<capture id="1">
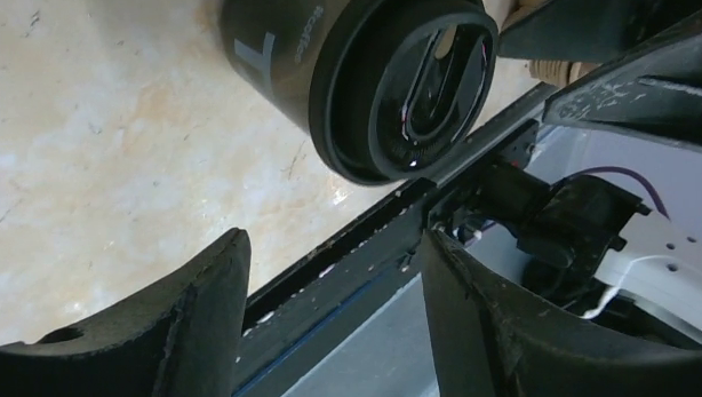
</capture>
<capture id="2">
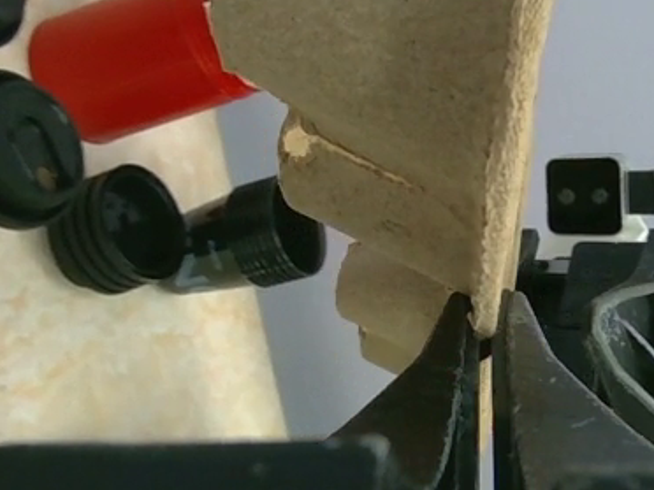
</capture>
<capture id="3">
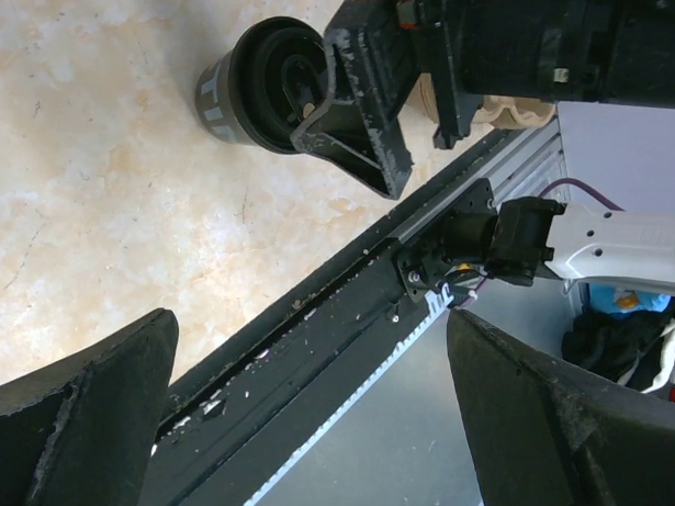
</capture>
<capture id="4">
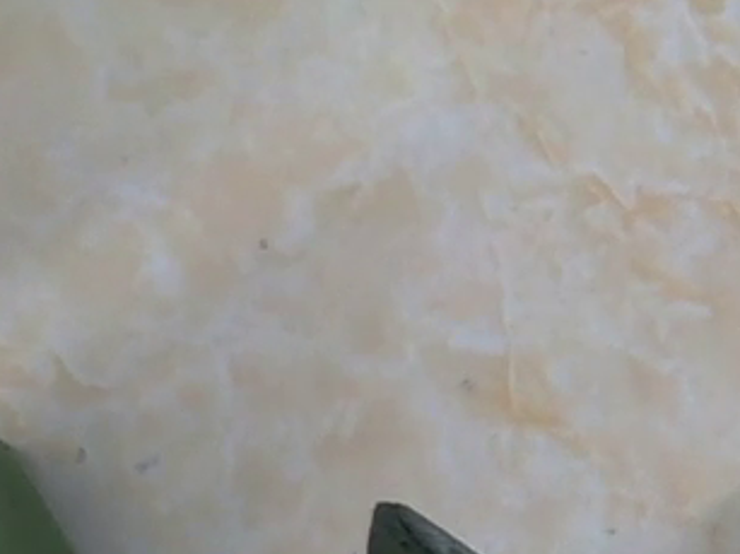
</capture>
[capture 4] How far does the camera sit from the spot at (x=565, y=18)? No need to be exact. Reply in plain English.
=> From where the picture was taken, the spot at (x=565, y=18) is about 46 centimetres away.
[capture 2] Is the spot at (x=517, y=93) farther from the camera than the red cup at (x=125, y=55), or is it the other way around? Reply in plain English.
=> Between the spot at (x=517, y=93) and the red cup at (x=125, y=55), the more distant from the lens is the red cup at (x=125, y=55).
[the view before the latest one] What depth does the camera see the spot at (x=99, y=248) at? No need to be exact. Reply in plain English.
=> The distance from the camera to the spot at (x=99, y=248) is 34 centimetres.
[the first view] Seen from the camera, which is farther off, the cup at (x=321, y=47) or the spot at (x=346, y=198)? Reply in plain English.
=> Seen from the camera, of the cup at (x=321, y=47) and the spot at (x=346, y=198) the further one is the spot at (x=346, y=198).
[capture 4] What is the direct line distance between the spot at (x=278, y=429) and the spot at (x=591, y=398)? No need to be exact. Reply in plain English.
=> The 3D distance between the spot at (x=278, y=429) and the spot at (x=591, y=398) comes to 13 centimetres.
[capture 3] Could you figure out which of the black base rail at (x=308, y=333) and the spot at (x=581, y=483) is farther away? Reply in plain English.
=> Of the black base rail at (x=308, y=333) and the spot at (x=581, y=483), the more remote from the camera is the black base rail at (x=308, y=333).
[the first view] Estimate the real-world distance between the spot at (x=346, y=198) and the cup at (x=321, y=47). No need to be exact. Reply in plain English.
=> The vector from the spot at (x=346, y=198) to the cup at (x=321, y=47) has a length of 23 centimetres.
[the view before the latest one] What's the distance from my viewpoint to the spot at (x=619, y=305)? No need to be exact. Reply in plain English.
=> The estimated depth of the spot at (x=619, y=305) from the camera is 85 centimetres.
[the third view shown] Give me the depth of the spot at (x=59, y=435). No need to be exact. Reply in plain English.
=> The distance between the lens and the spot at (x=59, y=435) is 8 centimetres.
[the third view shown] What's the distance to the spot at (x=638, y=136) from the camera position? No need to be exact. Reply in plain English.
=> The spot at (x=638, y=136) sits 70 centimetres from the camera.
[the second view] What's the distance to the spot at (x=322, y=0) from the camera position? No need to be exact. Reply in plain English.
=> The spot at (x=322, y=0) sits 14 centimetres from the camera.
